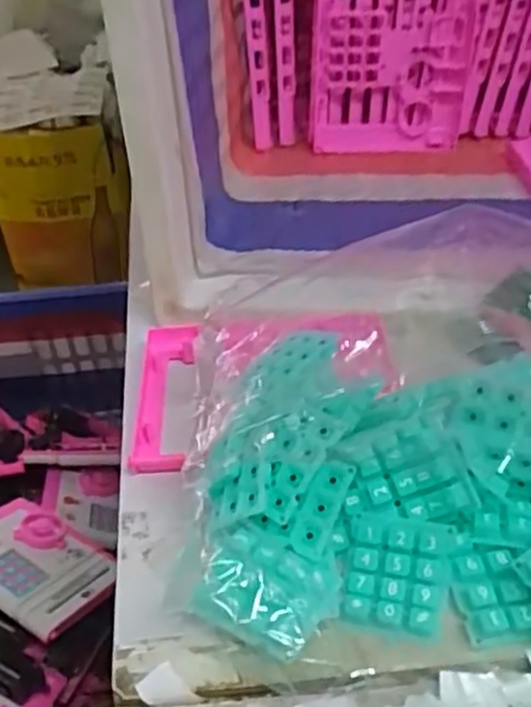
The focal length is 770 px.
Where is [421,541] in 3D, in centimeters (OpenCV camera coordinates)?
(7.5, 9.1, 36.6)

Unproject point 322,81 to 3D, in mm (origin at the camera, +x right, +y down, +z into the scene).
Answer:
(50, -240, 716)

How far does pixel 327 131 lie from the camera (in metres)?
0.74

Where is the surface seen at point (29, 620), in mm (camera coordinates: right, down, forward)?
(-221, 250, 685)

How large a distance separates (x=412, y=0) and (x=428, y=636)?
0.55m

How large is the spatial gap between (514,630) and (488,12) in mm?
543

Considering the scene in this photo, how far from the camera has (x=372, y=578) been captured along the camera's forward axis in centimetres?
36.5

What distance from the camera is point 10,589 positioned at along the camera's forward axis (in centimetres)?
71.7

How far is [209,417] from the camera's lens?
0.38 metres

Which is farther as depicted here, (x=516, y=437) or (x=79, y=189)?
(x=79, y=189)

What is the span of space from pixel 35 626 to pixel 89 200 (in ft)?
3.80

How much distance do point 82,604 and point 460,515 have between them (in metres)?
0.47

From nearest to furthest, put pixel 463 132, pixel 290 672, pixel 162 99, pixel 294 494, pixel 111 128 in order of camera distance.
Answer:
pixel 290 672 → pixel 294 494 → pixel 162 99 → pixel 463 132 → pixel 111 128

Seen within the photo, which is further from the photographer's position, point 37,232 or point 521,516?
point 37,232

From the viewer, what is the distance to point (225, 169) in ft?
2.31

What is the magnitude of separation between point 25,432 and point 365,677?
0.77 meters

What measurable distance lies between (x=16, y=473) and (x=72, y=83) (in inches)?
41.42

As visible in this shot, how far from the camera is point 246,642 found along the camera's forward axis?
334 millimetres

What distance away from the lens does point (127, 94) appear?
0.51 metres

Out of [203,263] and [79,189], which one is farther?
[79,189]

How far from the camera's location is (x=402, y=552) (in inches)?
14.41

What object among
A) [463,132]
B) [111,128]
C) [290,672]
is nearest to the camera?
[290,672]

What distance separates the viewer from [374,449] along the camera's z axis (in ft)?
1.25
